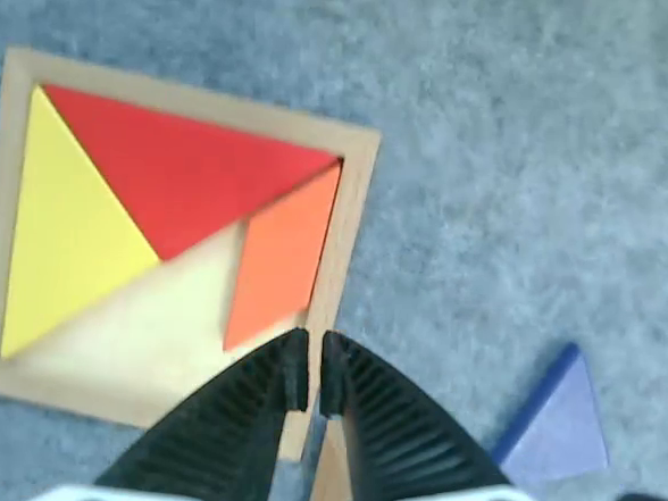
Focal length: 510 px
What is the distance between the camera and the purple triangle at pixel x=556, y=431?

About 18.3 centimeters

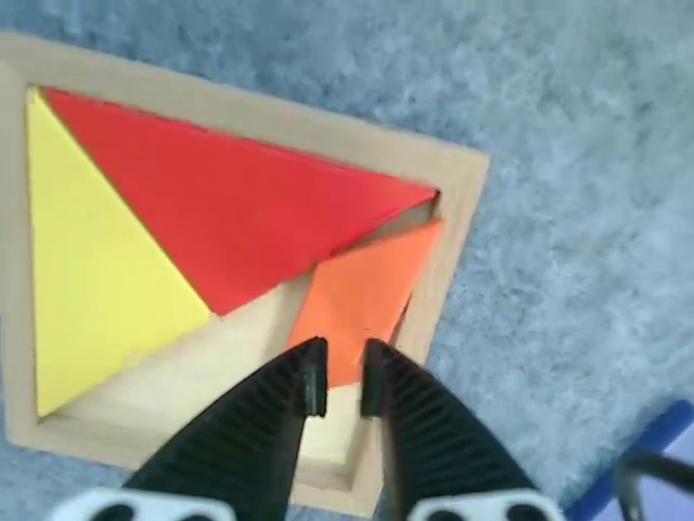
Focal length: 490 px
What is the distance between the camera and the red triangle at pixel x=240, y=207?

About 12.4 centimeters

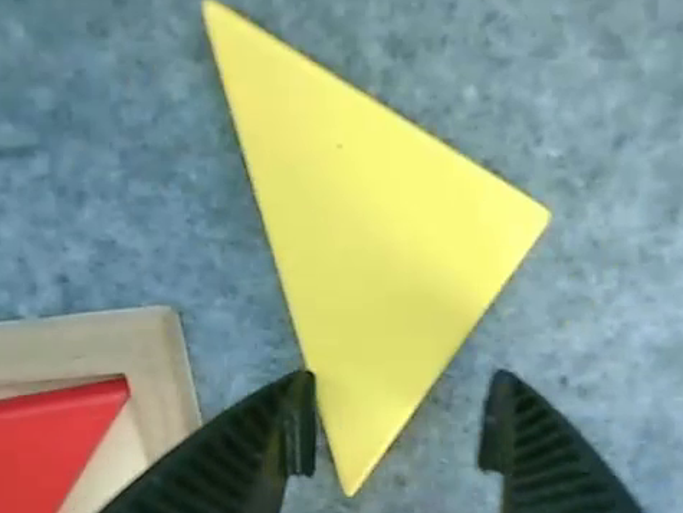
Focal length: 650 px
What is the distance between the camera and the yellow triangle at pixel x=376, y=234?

About 11.6 centimeters

